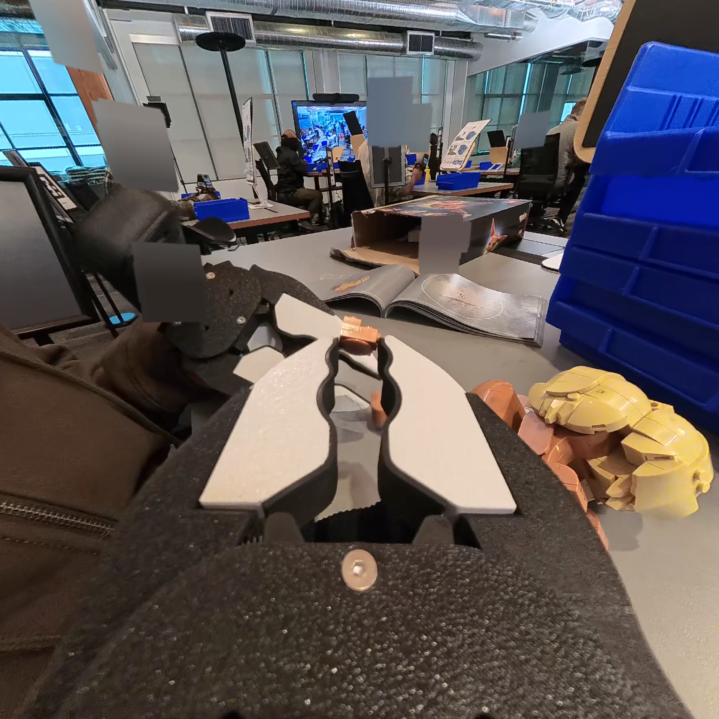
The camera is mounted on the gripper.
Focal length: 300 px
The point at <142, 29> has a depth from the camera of 447.9 centimetres.
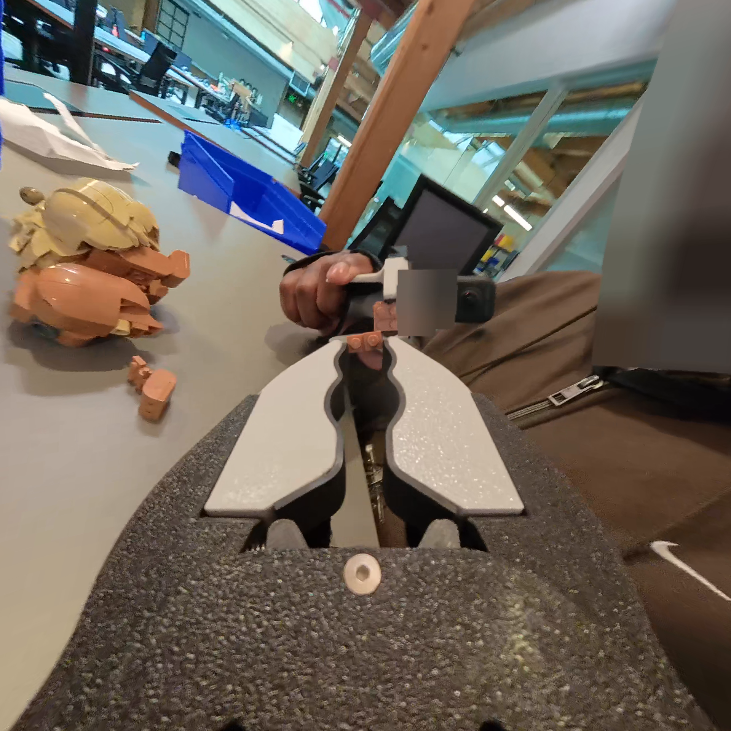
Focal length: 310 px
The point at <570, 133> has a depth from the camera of 309.3 centimetres.
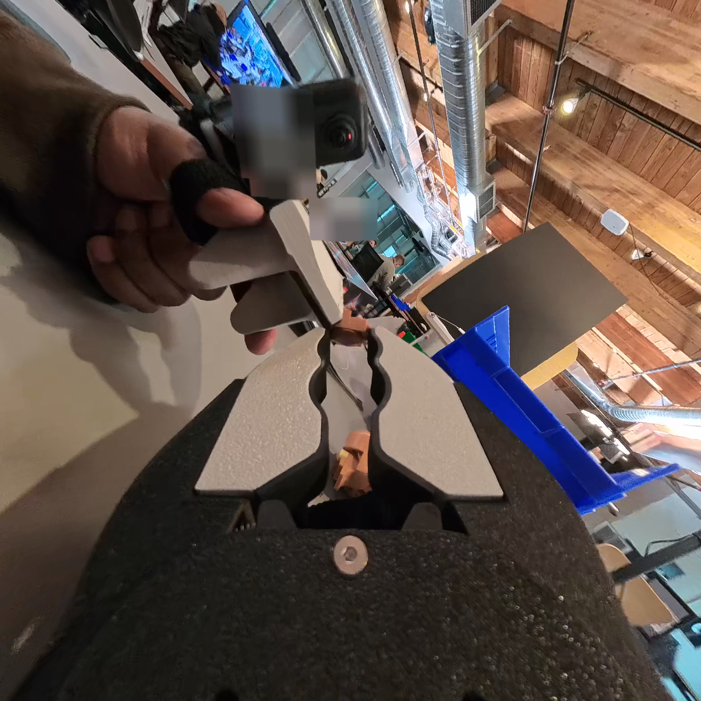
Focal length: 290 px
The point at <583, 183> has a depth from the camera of 309.1 centimetres.
